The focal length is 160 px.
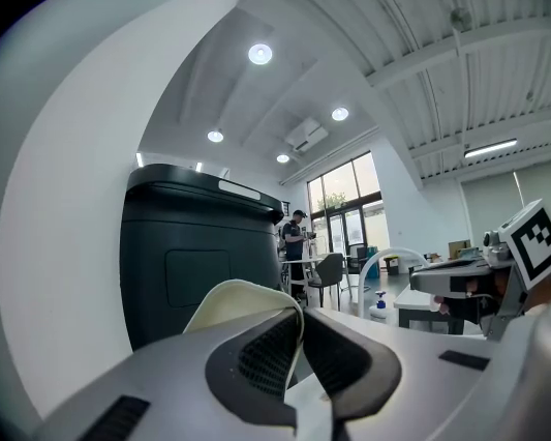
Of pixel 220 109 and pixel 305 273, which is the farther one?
pixel 220 109

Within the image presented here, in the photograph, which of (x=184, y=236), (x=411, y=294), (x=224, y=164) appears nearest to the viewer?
(x=184, y=236)

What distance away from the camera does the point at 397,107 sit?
1.49m

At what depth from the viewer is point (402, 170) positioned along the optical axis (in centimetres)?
377.7

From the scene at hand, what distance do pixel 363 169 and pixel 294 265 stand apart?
467.3cm

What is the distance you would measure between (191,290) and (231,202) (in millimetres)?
234

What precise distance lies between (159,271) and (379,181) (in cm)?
562.4

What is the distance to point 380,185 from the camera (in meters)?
4.33

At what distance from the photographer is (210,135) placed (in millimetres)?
5171

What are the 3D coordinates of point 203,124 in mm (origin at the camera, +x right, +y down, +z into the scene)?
(-2706, -3489, 5113)

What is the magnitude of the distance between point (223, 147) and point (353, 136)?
497.5cm

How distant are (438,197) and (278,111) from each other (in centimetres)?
557.1

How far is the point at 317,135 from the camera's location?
202.47 inches

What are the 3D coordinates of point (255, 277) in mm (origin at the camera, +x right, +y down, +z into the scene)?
(-61, 172, 453)

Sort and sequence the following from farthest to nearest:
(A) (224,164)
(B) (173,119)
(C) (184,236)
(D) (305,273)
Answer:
(A) (224,164) → (B) (173,119) → (D) (305,273) → (C) (184,236)

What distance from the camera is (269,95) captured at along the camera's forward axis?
13.741ft

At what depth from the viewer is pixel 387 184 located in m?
4.17

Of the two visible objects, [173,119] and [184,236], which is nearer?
[184,236]

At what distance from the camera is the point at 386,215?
13.657ft

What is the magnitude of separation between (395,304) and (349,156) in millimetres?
5927

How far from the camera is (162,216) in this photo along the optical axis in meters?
0.31

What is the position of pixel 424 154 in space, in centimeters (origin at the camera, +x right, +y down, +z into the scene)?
(275.2, -131.1, 206.5)

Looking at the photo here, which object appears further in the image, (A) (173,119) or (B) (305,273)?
(A) (173,119)
